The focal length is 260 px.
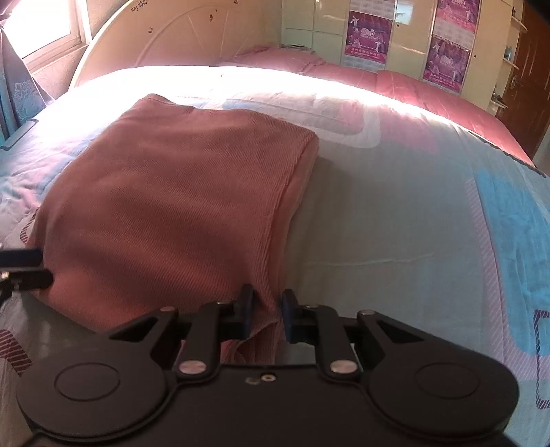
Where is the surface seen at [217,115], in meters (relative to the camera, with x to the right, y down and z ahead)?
(-0.060, -0.140, 0.268)

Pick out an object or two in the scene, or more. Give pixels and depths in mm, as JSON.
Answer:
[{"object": "headboard", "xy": [193, 45], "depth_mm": 957}]

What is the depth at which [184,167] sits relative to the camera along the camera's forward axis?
0.202 metres

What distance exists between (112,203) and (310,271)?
15.7cm

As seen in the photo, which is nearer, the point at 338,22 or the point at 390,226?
the point at 390,226

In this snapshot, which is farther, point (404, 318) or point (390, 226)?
point (390, 226)

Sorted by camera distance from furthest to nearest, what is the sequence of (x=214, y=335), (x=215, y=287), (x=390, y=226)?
(x=390, y=226), (x=215, y=287), (x=214, y=335)

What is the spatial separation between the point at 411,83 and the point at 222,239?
1.692 metres

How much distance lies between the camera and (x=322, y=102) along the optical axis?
34.3 centimetres

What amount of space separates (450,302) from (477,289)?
1.50 inches

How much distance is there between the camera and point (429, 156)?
27.2 cm

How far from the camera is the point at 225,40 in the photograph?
1157mm

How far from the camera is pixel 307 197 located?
21.7 centimetres

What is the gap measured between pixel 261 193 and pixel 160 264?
89 millimetres

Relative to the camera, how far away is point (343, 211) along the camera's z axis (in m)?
0.209

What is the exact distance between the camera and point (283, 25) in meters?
1.776

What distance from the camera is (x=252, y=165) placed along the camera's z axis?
20.8 cm

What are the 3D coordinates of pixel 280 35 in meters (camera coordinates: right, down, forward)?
(0.106, -1.860, 1.823)
